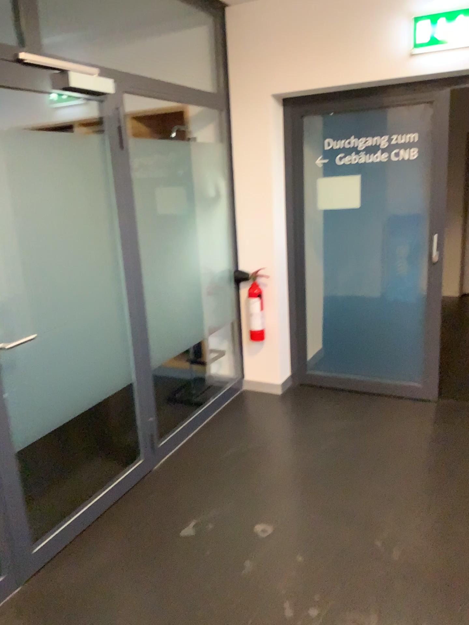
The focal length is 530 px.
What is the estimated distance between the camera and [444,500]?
2492mm

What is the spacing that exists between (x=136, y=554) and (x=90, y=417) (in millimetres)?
1557

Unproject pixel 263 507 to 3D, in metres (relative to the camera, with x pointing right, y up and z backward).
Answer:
(0.15, -0.97, -2.52)

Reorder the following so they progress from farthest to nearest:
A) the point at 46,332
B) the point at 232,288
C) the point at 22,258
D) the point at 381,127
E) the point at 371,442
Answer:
the point at 232,288 → the point at 381,127 → the point at 371,442 → the point at 46,332 → the point at 22,258

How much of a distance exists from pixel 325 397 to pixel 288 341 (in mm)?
475

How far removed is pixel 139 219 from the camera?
106 inches

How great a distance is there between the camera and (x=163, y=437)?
320cm

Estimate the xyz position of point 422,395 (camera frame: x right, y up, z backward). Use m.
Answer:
(1.27, -0.60, -3.53)

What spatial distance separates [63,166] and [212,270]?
173 centimetres

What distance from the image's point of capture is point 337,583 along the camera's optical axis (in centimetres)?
201

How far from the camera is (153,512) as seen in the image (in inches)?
99.4

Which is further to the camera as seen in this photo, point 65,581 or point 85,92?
point 85,92

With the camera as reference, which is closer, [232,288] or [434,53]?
[434,53]

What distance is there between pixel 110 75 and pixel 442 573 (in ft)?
8.36

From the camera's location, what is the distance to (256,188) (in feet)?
11.7

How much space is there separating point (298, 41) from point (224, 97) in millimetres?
582

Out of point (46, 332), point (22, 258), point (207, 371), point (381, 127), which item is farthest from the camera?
point (207, 371)

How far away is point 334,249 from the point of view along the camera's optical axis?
3.66m

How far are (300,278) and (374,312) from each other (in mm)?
573

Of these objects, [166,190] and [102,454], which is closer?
[166,190]

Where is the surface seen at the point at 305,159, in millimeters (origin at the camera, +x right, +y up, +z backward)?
(545, 1116, -3996)

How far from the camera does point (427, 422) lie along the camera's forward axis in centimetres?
325

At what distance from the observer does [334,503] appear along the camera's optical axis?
252cm
